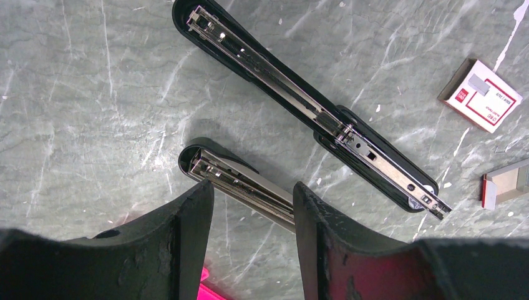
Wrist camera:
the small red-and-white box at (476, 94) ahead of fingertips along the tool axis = 10.4 centimetres
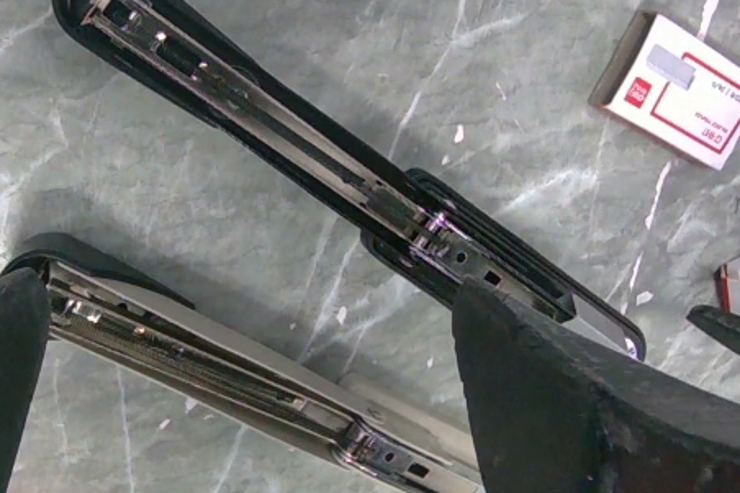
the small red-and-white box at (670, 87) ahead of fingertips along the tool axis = 12.5 centimetres
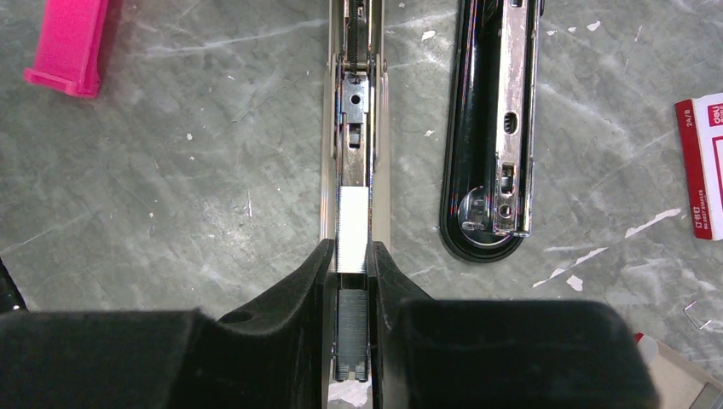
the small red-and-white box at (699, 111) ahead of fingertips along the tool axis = 6.2 centimetres
